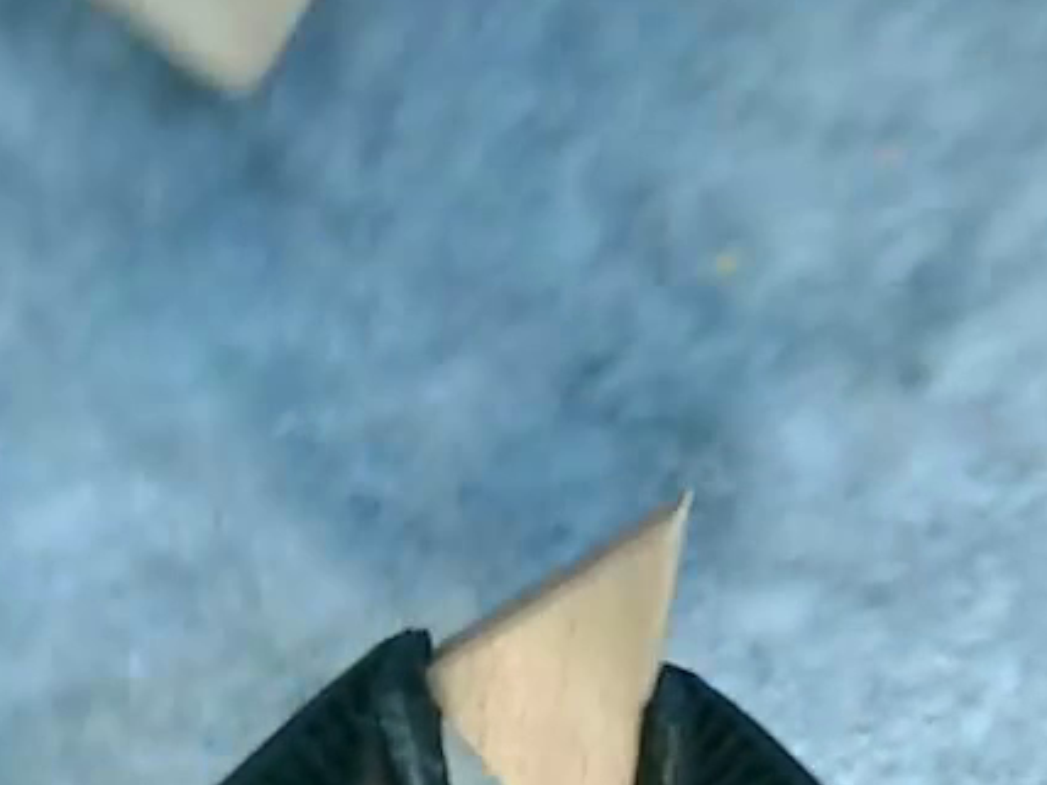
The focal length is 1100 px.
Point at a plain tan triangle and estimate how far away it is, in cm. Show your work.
Location: (546, 683)
Edges: (435, 663), (644, 700)
Apparent span = √((644 − 435)² + (700 − 663)²) = 212 px
Physical span ≈ 2.3 cm
Depth = focal length × physical span / apparent span = 1100 × 2.3 / 212 = 11.9 cm
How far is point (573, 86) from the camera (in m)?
0.104
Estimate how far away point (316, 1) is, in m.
0.101
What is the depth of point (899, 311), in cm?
11.3
